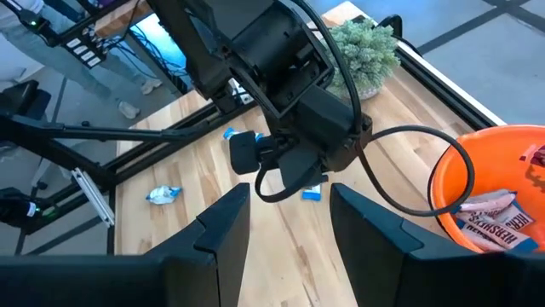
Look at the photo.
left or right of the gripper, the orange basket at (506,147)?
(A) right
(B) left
A
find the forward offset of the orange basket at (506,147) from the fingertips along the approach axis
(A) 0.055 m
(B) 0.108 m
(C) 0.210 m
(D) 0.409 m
C
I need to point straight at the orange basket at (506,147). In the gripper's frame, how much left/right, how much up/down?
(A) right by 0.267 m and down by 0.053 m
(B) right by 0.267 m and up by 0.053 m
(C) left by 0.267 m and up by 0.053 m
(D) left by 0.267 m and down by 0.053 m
A
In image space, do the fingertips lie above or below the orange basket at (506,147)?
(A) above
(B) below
B
